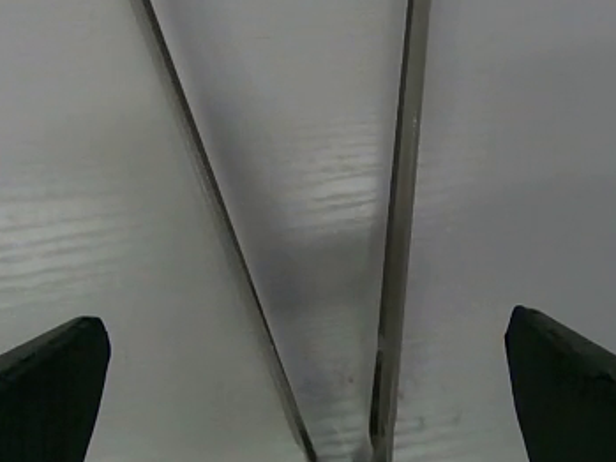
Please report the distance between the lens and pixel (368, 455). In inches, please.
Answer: It's about 8.7 inches away.
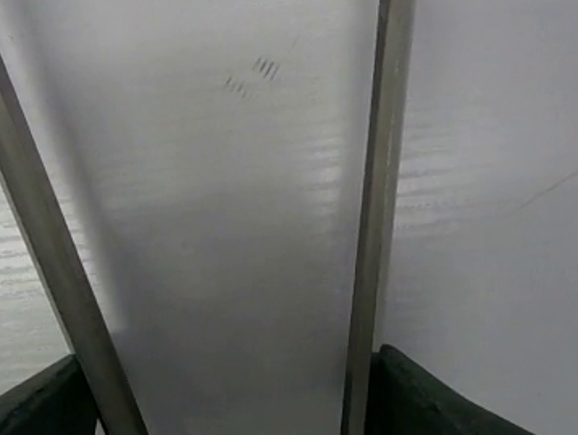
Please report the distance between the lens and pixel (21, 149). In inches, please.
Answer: It's about 5.5 inches away.
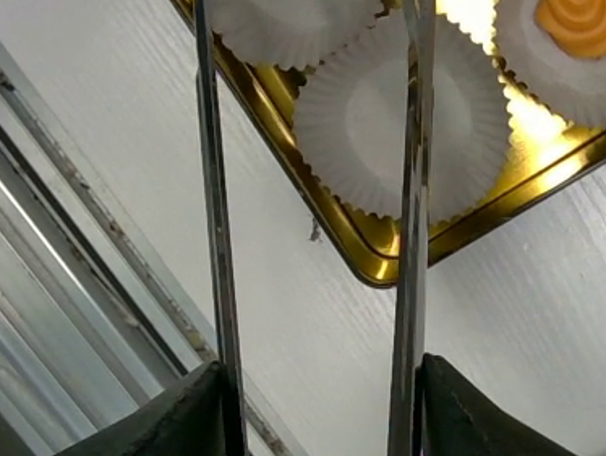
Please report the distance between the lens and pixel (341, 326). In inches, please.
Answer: It's about 11.3 inches away.
